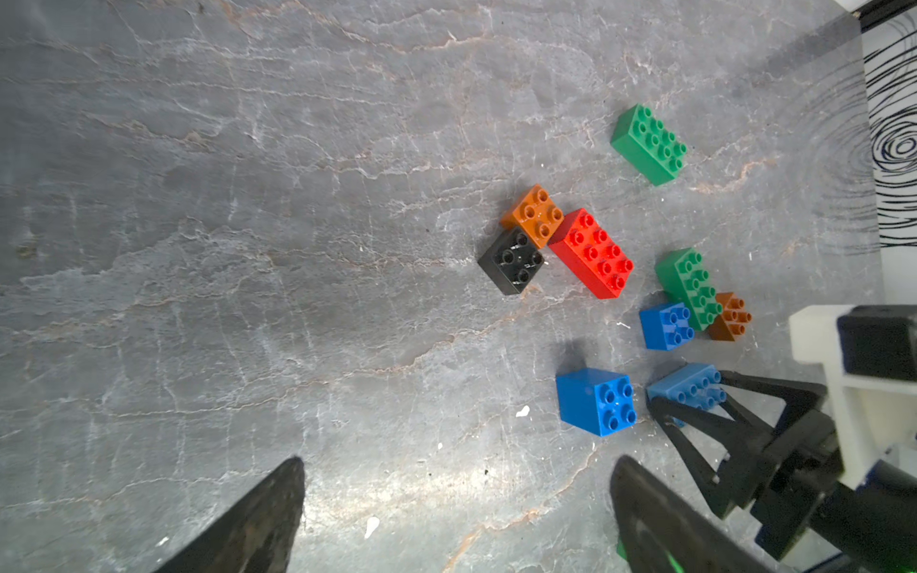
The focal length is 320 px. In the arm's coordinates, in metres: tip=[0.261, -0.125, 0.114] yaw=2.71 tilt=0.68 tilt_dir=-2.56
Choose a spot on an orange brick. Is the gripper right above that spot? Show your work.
Orange brick: pixel (534, 213)
Where the gripper would land: (385, 395)
Offset right in the picture ≈ 0.093 m
Offset up in the picture ≈ 0.109 m
Picture right, in the arm's axes = (cos(yaw), sin(yaw)) = (cos(2.71), sin(2.71)) = (-0.908, 0.418)
Picture up, in the arm's axes = (-sin(yaw), cos(yaw)) = (-0.418, -0.908)
Move = offset right × picture right + offset up × picture up = 0.093 × (-0.908, 0.418) + 0.109 × (-0.418, -0.908) = (-0.130, -0.060) m
Goal = tip + move = (0.261, -0.125) + (-0.130, -0.060) = (0.131, -0.185) m
Distance to move = √((-0.130)² + (-0.060)²) = 0.143 m
Lined up (within 0.02 m)? 0.143 ≥ 0.02, so no
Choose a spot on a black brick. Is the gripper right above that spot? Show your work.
Black brick: pixel (512, 260)
Where the gripper would land: (385, 395)
Offset right in the picture ≈ 0.075 m
Offset up in the picture ≈ 0.078 m
Picture right, in the arm's axes = (cos(yaw), sin(yaw)) = (cos(2.71), sin(2.71)) = (-0.908, 0.418)
Picture up, in the arm's axes = (-sin(yaw), cos(yaw)) = (-0.418, -0.908)
Move = offset right × picture right + offset up × picture up = 0.075 × (-0.908, 0.418) + 0.078 × (-0.418, -0.908) = (-0.101, -0.039) m
Goal = tip + move = (0.261, -0.125) + (-0.101, -0.039) = (0.160, -0.164) m
Distance to move = √((-0.101)² + (-0.039)²) = 0.108 m
Lined up (within 0.02 m)? 0.108 ≥ 0.02, so no
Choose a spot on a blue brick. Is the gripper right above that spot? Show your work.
Blue brick: pixel (595, 402)
Where the gripper would land: (385, 395)
Offset right in the picture ≈ 0.129 m
Offset up in the picture ≈ -0.009 m
Picture right, in the arm's axes = (cos(yaw), sin(yaw)) = (cos(2.71), sin(2.71)) = (-0.908, 0.418)
Picture up, in the arm's axes = (-sin(yaw), cos(yaw)) = (-0.418, -0.908)
Move = offset right × picture right + offset up × picture up = 0.129 × (-0.908, 0.418) + (-0.009) × (-0.418, -0.908) = (-0.113, 0.062) m
Goal = tip + move = (0.261, -0.125) + (-0.113, 0.062) = (0.148, -0.063) m
Distance to move = √((-0.113)² + 0.062²) = 0.129 m
Lined up (within 0.02 m)? 0.129 ≥ 0.02, so no
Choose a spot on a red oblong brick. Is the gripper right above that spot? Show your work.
Red oblong brick: pixel (590, 253)
Where the gripper would land: (385, 395)
Offset right in the picture ≈ 0.148 m
Offset up in the picture ≈ 0.088 m
Picture right, in the arm's axes = (cos(yaw), sin(yaw)) = (cos(2.71), sin(2.71)) = (-0.908, 0.418)
Picture up, in the arm's axes = (-sin(yaw), cos(yaw)) = (-0.418, -0.908)
Move = offset right × picture right + offset up × picture up = 0.148 × (-0.908, 0.418) + 0.088 × (-0.418, -0.908) = (-0.171, -0.018) m
Goal = tip + move = (0.261, -0.125) + (-0.171, -0.018) = (0.090, -0.143) m
Distance to move = √((-0.171)² + (-0.018)²) = 0.172 m
Lined up (within 0.02 m)? 0.172 ≥ 0.02, so no
